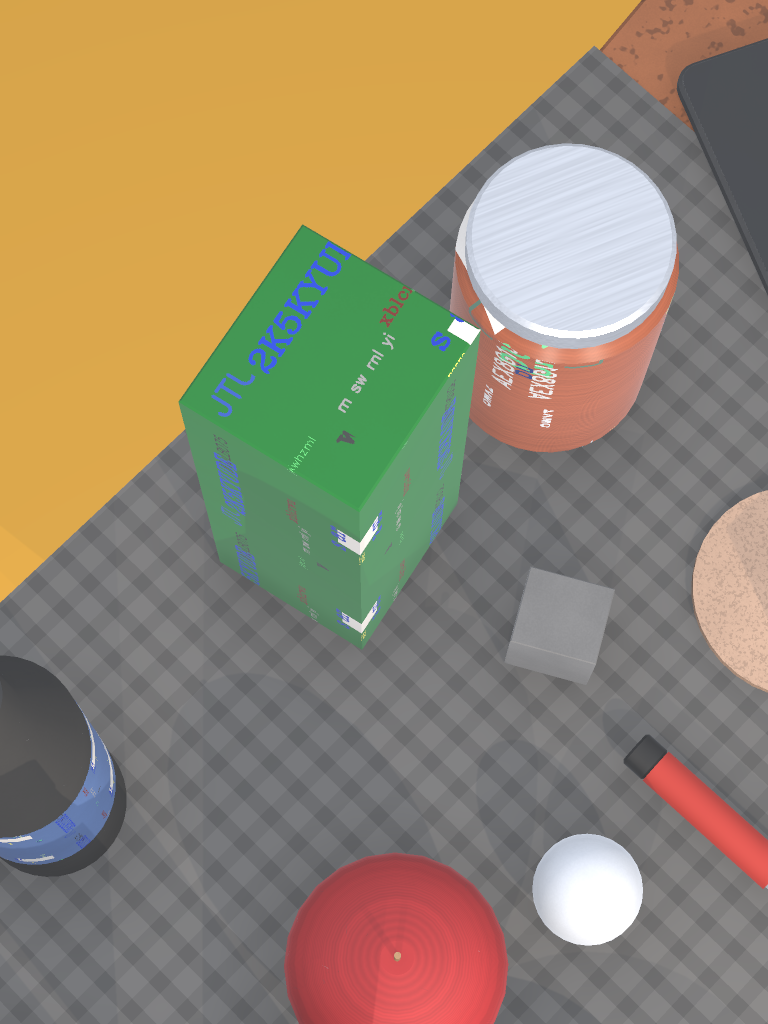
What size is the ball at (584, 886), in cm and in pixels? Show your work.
Real size ~ 4.2 cm
Edge pixels: (548, 850), (626, 928)
Apparent size = sqrt((626 - 548)**2 + (928 - 850)**2) = 110 px
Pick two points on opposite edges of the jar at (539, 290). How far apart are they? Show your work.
Real size ~ 8.3 cm
Edge pixels: (454, 260), (659, 334)
Apparent size = sqrt((659 - 454)**2 + (334 - 260)**2) = 218 px
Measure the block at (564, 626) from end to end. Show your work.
Real size ~ 3.5 cm
Edge pixels: (517, 614), (602, 637)
Apparent size = sqrt((602 - 517)**2 + (637 - 614)**2) = 88 px
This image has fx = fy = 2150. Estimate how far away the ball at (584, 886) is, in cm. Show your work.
Depth = focal length * real size / apparent size = 2150 * 4.2 / 110 = 82.1 cm
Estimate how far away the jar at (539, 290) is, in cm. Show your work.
Depth = focal length * real size / apparent size = 2150 * 8.3 / 218 = 81.9 cm
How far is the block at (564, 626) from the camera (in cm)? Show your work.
Depth = focal length * real size / apparent size = 2150 * 3.5 / 88 = 85.5 cm
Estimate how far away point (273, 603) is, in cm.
89.2
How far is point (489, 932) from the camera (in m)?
0.795
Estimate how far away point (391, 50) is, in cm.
181.6
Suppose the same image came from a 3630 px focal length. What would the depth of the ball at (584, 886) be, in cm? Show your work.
Depth = focal length * real size / apparent size = 3630 * 4.2 / 110 = 138.6 cm
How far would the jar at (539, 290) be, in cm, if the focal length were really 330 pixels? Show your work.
Depth = focal length * real size / apparent size = 330 * 8.3 / 218 = 12.6 cm
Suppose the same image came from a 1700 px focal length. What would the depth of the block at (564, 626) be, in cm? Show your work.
Depth = focal length * real size / apparent size = 1700 * 3.5 / 88 = 67.6 cm
